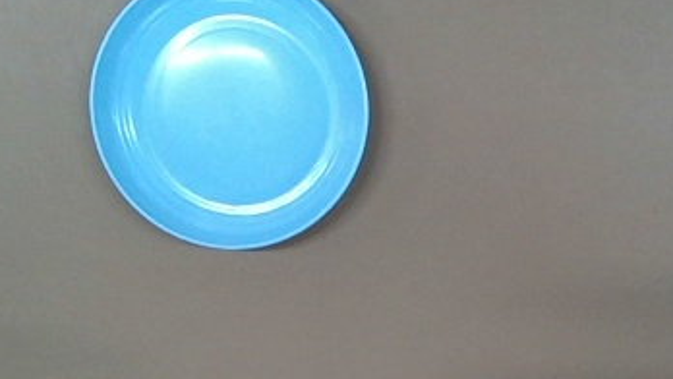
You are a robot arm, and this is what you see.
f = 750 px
Question: Give your best guess for how wide the flat sky-blue plate at (229,109) is. Roughly is fine.
Answer: About 0.20 m

